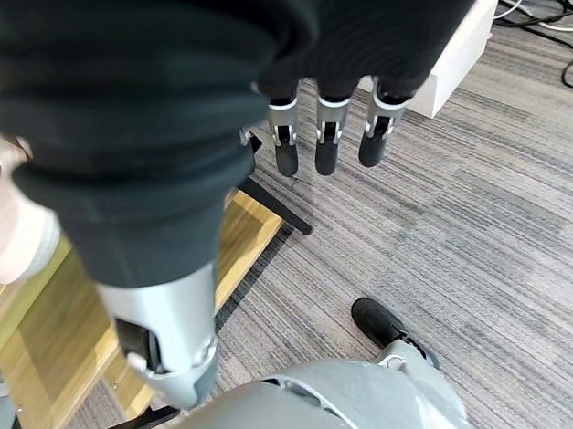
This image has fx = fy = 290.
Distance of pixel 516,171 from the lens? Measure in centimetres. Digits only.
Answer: 58.5
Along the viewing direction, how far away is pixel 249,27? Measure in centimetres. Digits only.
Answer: 4.4
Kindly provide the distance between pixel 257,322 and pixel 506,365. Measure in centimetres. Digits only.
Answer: 47.3
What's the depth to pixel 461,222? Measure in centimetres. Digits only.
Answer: 58.6
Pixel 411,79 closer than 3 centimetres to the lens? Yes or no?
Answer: no
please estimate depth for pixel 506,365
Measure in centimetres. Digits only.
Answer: 49.6
